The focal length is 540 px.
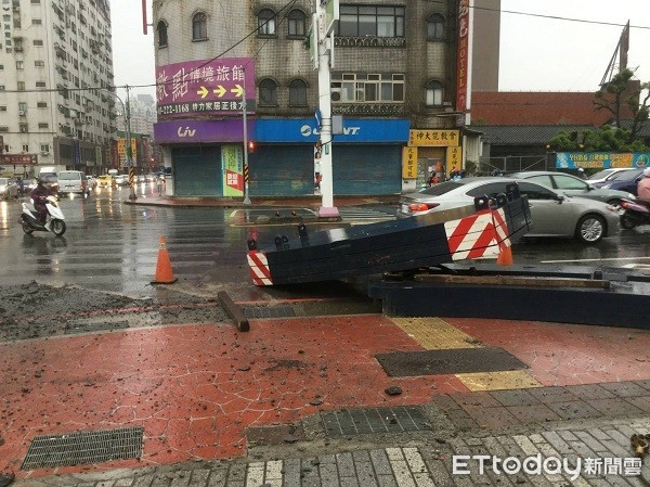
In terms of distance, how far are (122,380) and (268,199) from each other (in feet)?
89.0

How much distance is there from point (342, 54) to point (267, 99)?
504 centimetres

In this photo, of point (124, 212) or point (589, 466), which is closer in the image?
point (589, 466)

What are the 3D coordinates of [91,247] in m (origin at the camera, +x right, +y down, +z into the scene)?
(-5.58, 0.10, 13.02)

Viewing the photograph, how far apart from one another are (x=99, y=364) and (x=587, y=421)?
4137 millimetres

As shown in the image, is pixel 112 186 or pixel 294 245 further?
pixel 112 186

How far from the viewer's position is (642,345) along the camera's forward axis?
5348mm

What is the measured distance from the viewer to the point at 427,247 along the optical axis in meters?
6.01

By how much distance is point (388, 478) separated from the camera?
3.18 meters

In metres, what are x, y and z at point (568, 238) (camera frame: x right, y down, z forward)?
(5.81, -0.13, 13.01)

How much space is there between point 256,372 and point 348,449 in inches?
59.3

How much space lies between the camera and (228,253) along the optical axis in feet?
39.5

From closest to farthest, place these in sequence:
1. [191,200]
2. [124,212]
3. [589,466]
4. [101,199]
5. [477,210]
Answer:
[589,466] → [477,210] → [124,212] → [191,200] → [101,199]

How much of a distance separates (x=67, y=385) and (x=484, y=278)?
4448mm

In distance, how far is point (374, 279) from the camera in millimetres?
7438

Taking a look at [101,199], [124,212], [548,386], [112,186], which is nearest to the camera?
[548,386]

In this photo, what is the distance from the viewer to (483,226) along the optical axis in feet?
19.1

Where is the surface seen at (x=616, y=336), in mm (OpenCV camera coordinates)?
(3007, 960, 5609)

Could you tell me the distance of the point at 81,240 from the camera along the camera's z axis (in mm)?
14477

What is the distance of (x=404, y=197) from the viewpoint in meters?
12.3

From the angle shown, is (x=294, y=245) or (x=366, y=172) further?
(x=366, y=172)

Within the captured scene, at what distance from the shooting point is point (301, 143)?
30812 mm

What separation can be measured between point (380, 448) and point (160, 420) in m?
1.60
